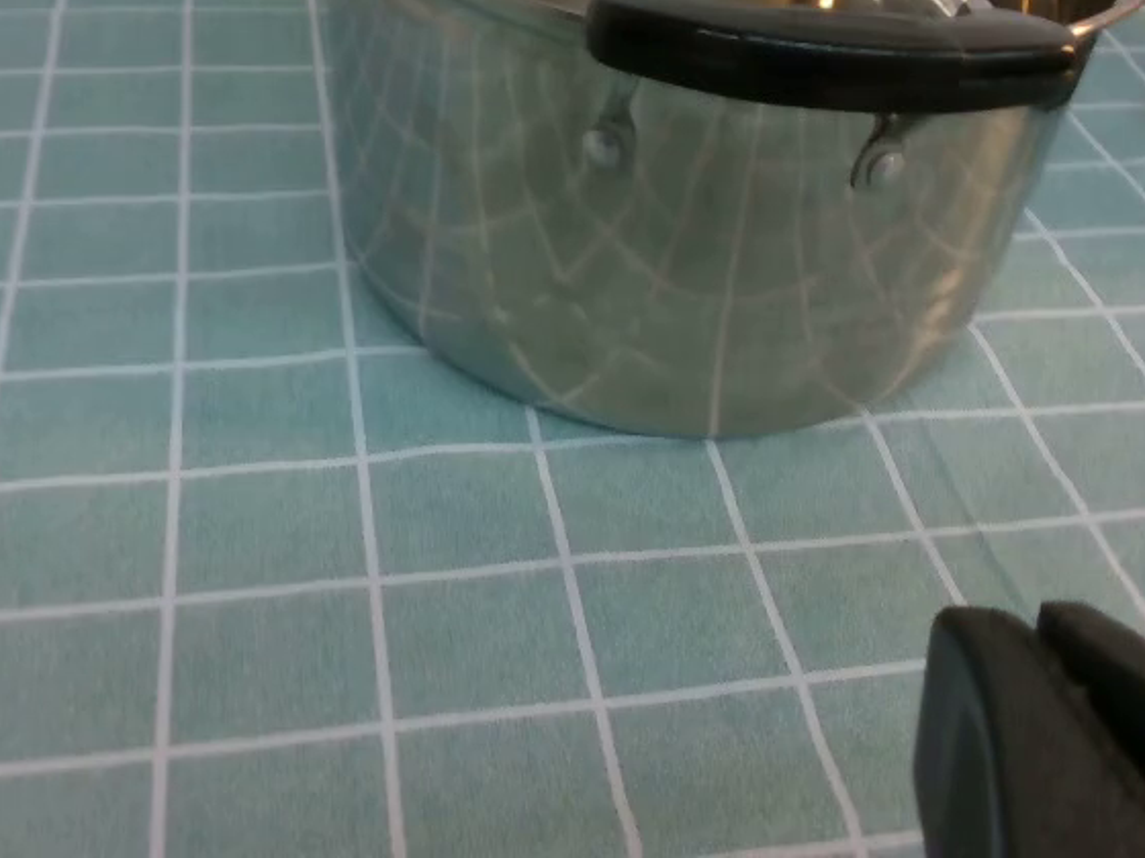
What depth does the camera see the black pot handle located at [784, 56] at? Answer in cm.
~16.0 centimetres

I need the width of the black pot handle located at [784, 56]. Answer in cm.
~1.3 centimetres

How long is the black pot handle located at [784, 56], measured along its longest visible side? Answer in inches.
~2.7 inches

